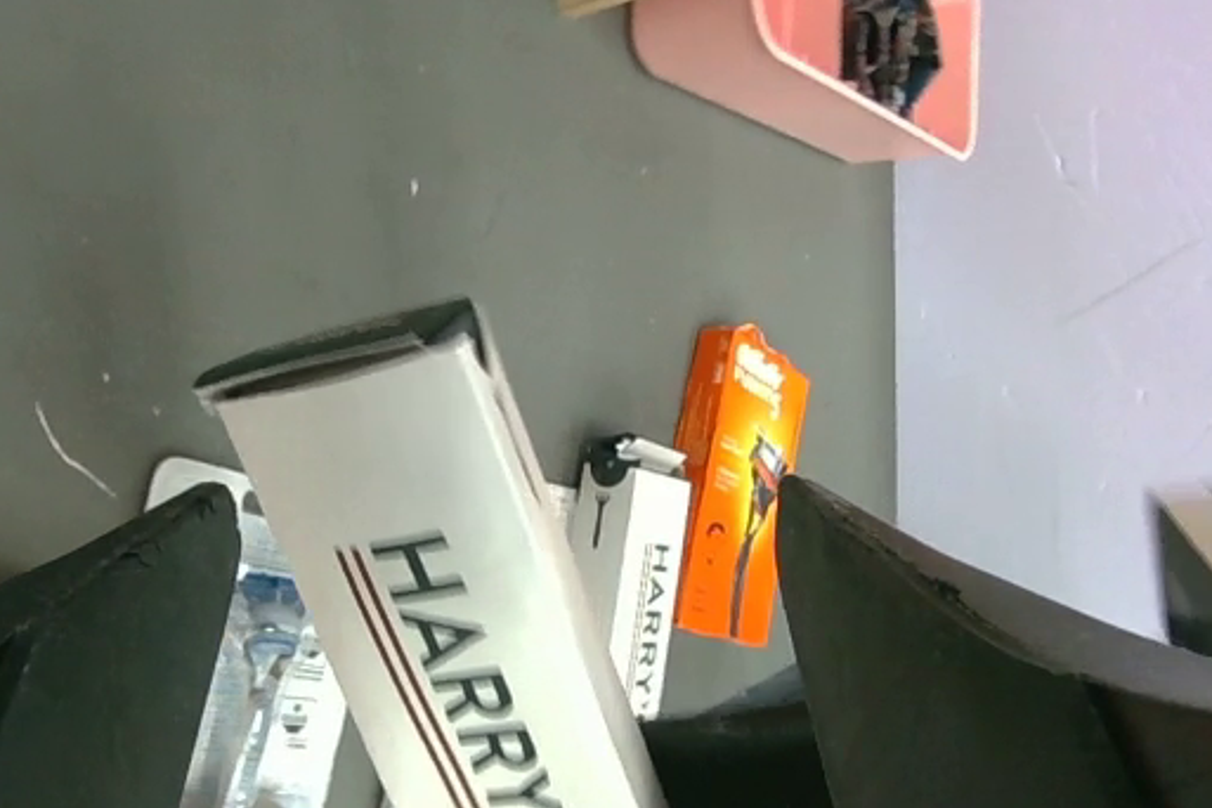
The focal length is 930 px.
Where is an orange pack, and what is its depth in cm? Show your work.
Pixel: (745, 395)
Opposite edges: (708, 634), (755, 328)
Apparent size = sqrt((755 - 708)^2 + (634 - 328)^2) = 310 px
Real size: about 18.4 cm
Depth = focal length * real size / apparent size = 930 * 18.4 / 310 = 55.2 cm
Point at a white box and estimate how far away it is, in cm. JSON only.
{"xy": [629, 523], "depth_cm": 44.9}
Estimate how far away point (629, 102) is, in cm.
50.7
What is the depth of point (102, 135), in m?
0.30
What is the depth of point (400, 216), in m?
0.39
